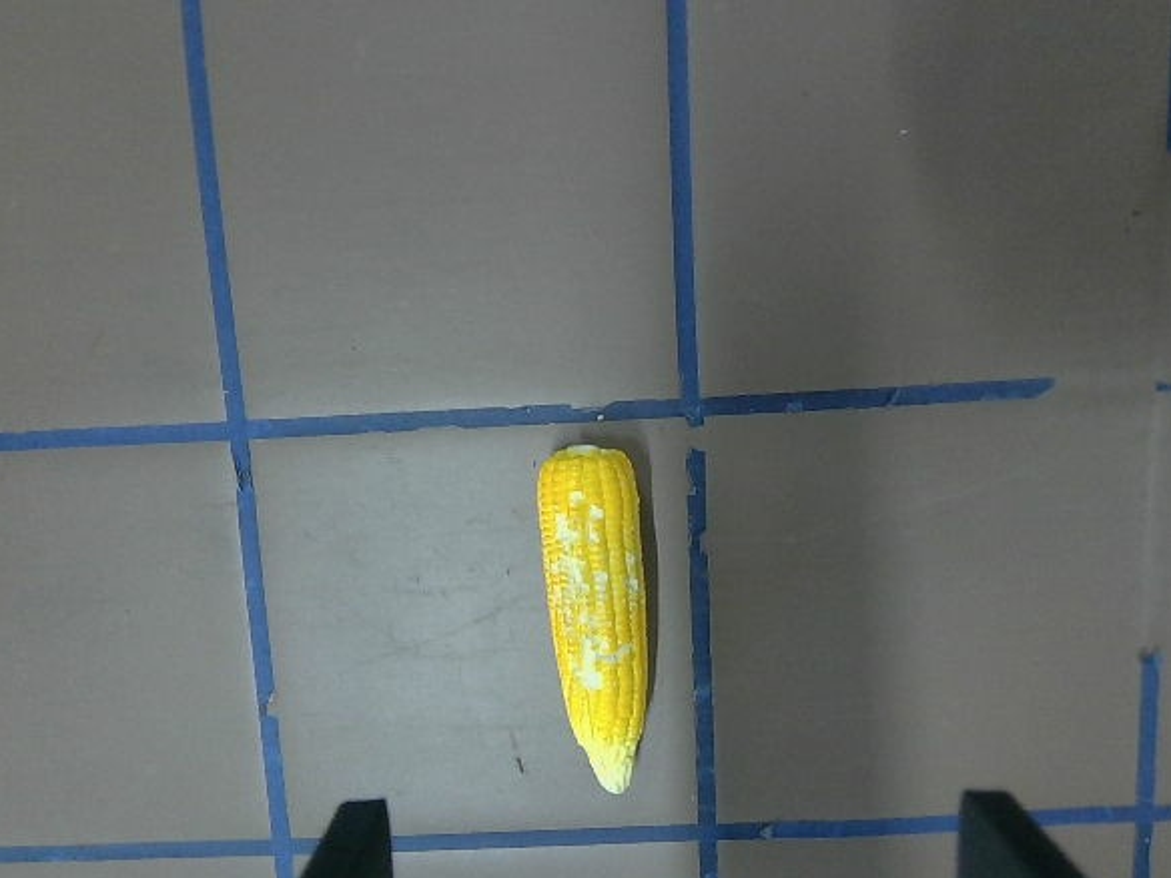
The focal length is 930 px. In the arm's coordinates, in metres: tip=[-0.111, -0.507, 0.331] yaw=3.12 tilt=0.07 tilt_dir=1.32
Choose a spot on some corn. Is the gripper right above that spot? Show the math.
Corn: pixel (586, 492)
Where the gripper would land: (629, 498)
Error right in the image: about -0.021 m
Error up in the image: about 0.005 m
Image right, in the arm's axes = (cos(yaw), sin(yaw)) = (cos(3.12), sin(3.12)) = (-1.000, 0.022)
Image up, in the arm's axes = (-sin(yaw), cos(yaw)) = (-0.022, -1.000)
Move = error right * image right + error up * image up = -0.021 * (-1.000, 0.022) + 0.005 * (-0.022, -1.000) = (0.021, -0.005) m
Target = tip + move = (-0.111, -0.507) + (0.021, -0.005) = (-0.090, -0.512) m
Length of the move = sqrt(0.021^2 + (-0.005)^2) = 0.022 m
Lined up (within 0.02 m)? 0.022 >= 0.02, so no
